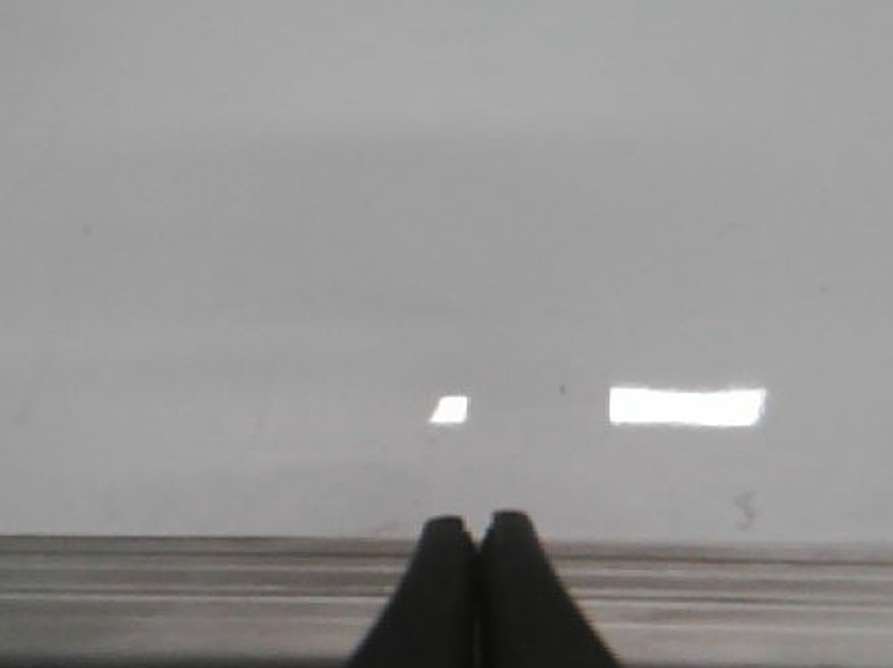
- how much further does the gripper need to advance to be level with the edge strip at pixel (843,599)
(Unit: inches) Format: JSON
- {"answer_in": 0.9}
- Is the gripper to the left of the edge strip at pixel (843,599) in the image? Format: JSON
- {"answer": true}
